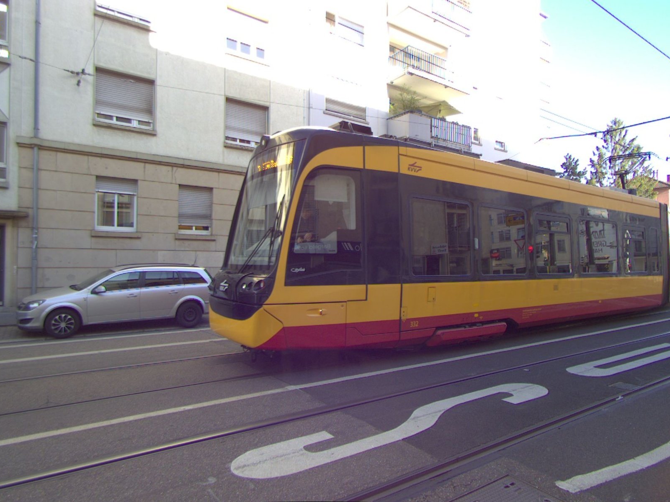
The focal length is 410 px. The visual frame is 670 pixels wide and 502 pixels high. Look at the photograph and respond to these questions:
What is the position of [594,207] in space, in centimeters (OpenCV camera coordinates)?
(630, -102, 1025)

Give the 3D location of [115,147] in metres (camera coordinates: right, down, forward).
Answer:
(-6.81, -3.09, 12.57)

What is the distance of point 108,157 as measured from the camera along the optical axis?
12546 millimetres

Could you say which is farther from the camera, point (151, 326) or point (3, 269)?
point (3, 269)

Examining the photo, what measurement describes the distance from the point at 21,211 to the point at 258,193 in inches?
323

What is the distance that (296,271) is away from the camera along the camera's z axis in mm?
5540

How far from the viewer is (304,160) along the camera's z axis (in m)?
6.22

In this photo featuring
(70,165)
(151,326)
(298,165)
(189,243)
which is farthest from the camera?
(189,243)

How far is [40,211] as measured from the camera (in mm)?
11529

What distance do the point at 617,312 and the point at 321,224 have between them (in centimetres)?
1012

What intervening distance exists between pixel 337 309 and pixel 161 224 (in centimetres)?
975

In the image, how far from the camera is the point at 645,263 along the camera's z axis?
11904 mm

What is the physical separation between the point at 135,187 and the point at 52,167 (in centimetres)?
226

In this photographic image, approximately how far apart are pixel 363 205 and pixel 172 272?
5.91m

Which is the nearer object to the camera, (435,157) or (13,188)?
(435,157)

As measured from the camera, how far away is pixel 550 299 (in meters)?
8.73

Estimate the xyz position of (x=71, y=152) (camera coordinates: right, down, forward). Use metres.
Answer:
(-7.82, -2.79, 11.98)

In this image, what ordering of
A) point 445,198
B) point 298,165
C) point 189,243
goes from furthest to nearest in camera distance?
point 189,243
point 445,198
point 298,165

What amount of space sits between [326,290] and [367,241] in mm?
920

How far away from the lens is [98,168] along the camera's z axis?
40.6 feet

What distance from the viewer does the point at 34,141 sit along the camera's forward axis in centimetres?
1137

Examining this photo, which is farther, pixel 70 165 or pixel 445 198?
pixel 70 165

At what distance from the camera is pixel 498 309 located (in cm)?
748
